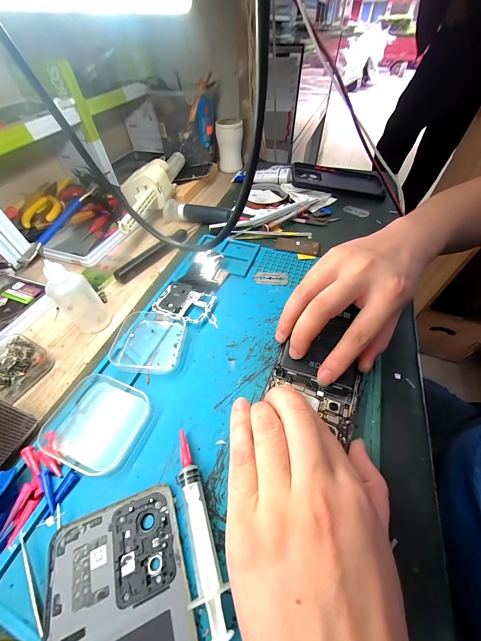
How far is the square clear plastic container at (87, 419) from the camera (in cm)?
19.3
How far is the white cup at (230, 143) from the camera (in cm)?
49.6
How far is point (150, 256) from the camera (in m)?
0.321
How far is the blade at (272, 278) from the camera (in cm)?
29.7
